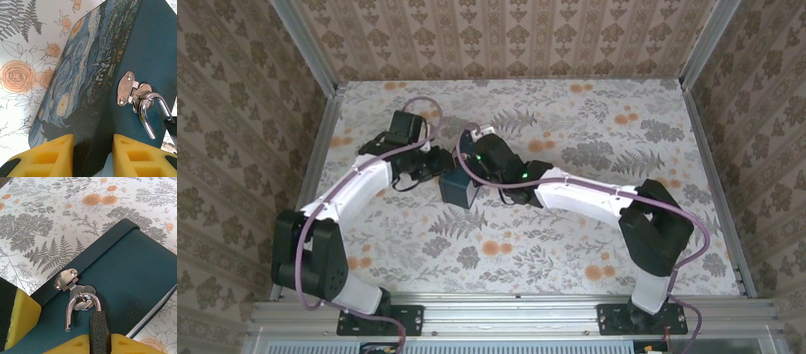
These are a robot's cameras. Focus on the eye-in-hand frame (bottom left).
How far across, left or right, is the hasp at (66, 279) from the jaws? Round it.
Probably 1 inch left.
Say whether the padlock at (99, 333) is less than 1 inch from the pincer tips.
yes
